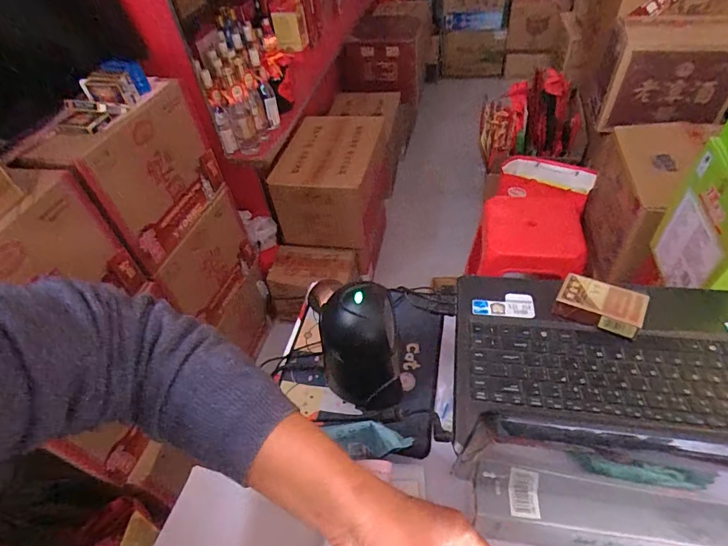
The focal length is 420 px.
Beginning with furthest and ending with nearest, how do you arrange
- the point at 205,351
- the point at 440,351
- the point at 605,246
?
the point at 605,246, the point at 440,351, the point at 205,351

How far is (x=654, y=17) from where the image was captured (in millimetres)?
1331

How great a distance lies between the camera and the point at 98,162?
2.845 feet

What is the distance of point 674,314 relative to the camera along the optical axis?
55.5cm

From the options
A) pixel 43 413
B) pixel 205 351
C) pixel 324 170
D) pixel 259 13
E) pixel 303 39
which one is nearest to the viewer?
pixel 43 413

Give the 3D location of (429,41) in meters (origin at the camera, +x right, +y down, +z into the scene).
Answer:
(0.393, -1.400, 2.551)

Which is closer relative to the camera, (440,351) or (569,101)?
(440,351)

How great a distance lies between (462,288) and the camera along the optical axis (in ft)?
1.799

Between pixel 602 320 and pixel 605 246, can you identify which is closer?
pixel 602 320

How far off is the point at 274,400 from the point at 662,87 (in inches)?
59.09

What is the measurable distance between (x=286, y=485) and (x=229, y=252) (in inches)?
44.49

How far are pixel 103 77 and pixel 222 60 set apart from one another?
1.573 feet

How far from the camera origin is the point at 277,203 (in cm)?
145.1

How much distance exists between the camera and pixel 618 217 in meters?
1.156

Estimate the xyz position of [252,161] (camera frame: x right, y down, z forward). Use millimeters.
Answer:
(-379, -381, 1443)

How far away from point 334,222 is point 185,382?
3.995 feet

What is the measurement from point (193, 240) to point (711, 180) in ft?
3.640

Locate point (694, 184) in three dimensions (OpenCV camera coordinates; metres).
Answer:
(0.611, -0.164, 0.781)

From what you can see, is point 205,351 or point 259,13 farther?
point 259,13

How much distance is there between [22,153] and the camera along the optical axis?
2.576ft

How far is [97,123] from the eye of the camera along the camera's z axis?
2.819ft

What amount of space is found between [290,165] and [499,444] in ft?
3.753

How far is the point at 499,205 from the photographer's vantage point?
139.4 cm
